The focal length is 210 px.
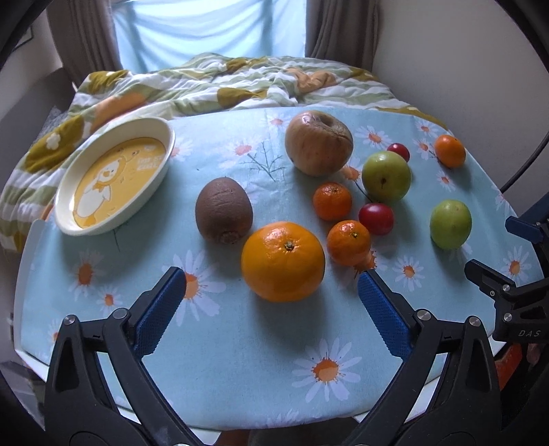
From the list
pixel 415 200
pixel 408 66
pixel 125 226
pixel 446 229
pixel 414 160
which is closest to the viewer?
pixel 446 229

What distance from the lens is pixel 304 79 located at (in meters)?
0.723

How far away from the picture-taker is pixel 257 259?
0.128 meters

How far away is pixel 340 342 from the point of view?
13.2cm

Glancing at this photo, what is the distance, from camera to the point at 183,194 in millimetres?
212

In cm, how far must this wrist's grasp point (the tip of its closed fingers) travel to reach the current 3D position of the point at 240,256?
5.2

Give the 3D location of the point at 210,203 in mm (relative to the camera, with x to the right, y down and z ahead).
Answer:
(-50, -5, 163)

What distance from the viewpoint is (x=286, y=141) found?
0.204m

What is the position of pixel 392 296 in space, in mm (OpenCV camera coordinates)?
(54, 39, 79)

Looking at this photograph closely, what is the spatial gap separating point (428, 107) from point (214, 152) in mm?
994

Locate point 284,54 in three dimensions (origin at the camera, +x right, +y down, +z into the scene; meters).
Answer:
(0.079, -1.090, 1.191)

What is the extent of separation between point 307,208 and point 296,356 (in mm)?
134

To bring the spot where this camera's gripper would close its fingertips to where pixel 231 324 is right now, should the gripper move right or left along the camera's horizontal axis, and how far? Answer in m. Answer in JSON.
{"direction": "left", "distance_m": 0.031}

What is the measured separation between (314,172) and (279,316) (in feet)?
0.445

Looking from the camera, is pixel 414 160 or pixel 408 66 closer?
pixel 414 160

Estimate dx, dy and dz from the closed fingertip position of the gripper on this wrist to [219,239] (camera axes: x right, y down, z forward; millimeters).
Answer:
(-41, -12, 30)

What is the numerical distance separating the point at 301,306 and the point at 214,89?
72.9 cm

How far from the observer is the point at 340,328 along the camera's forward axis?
138 mm

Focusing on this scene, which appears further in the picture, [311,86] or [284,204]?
[311,86]

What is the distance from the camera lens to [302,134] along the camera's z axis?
0.600 feet

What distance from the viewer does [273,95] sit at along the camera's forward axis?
0.558 metres

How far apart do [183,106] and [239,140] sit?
511 millimetres

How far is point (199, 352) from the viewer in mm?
127

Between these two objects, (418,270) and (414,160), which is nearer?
(418,270)

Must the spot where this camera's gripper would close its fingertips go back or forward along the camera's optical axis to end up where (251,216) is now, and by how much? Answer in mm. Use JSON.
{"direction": "forward", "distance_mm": 43}

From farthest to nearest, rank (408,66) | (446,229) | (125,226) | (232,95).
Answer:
(408,66) > (232,95) > (125,226) > (446,229)

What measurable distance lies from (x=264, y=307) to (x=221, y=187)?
4.08 inches
